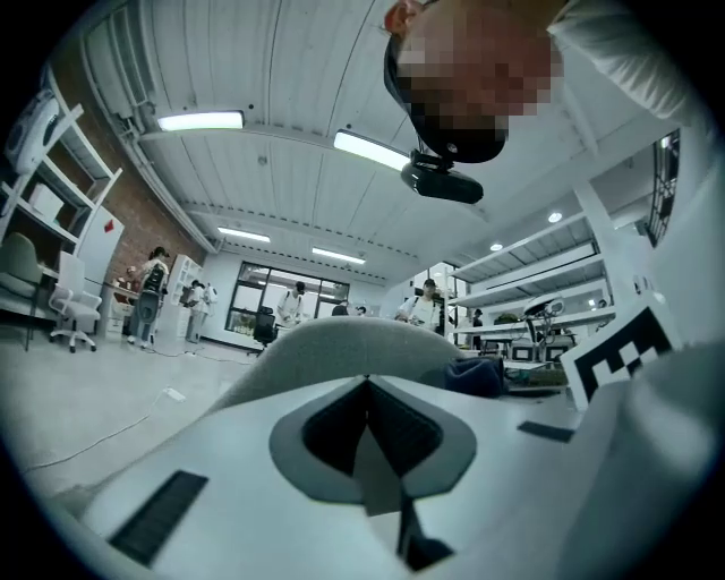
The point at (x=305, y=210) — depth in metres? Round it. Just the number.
2.9
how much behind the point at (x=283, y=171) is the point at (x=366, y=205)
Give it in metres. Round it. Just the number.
0.6
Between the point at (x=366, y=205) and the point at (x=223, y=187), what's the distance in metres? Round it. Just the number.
2.6
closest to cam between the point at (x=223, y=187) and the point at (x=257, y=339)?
point at (x=223, y=187)
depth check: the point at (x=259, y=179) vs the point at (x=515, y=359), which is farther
point at (x=259, y=179)
